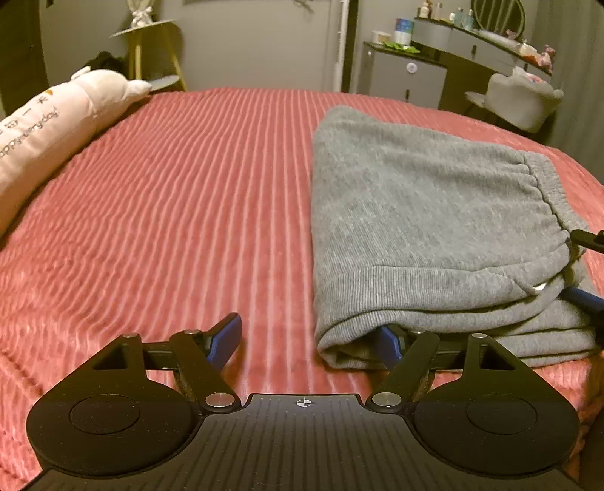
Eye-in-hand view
The distance between the lens and the spot at (163, 303) is nineteen centimetres.
Looking through the camera, the spot at (197, 39) is about one hundred forty-one centimetres away.
Of the spot at (144, 215) and the spot at (168, 107), the one with the larger depth is the spot at (168, 107).
Comparing the spot at (276, 51) and the spot at (109, 151), the smaller distance from the camera belongs to the spot at (109, 151).
The spot at (203, 80) appears at a camera distance of one hundred sixty-four centimetres.
